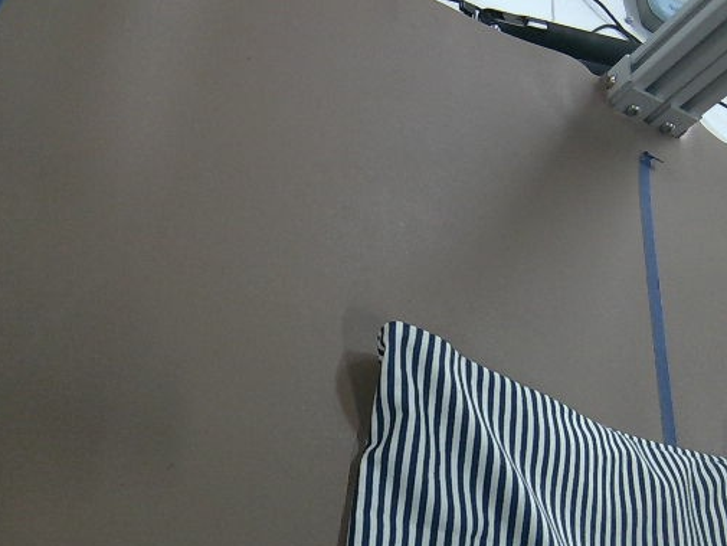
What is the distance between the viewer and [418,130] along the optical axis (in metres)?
0.397

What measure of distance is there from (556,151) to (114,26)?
0.895 feet

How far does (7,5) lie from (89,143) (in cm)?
8.2

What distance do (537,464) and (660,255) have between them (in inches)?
7.60

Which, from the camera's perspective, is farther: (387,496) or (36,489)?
(387,496)

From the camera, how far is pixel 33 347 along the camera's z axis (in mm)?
258

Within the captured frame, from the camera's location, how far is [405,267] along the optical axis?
0.350m

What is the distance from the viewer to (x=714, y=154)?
51.7 cm

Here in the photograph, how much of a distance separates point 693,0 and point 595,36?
16.3 cm

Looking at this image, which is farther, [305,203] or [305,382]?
[305,203]

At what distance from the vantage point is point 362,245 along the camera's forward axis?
0.344 m

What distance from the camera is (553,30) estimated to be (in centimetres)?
57.3

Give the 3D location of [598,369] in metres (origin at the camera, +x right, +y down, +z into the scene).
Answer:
(0.131, 0.054, 0.374)

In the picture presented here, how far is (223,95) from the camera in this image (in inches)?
13.77

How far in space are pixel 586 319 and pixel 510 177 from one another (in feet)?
0.317

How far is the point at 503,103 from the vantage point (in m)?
0.440

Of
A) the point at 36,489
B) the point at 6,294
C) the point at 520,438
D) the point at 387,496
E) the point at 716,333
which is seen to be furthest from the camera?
the point at 716,333

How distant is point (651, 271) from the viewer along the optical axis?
0.428m

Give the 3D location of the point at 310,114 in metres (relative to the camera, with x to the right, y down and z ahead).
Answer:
(-0.029, -0.086, 0.368)

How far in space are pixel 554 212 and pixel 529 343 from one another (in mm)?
97

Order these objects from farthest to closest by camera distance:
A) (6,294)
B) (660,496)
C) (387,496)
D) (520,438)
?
(660,496)
(520,438)
(387,496)
(6,294)

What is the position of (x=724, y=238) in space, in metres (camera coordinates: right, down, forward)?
(0.256, -0.024, 0.476)

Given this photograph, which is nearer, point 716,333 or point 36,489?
point 36,489
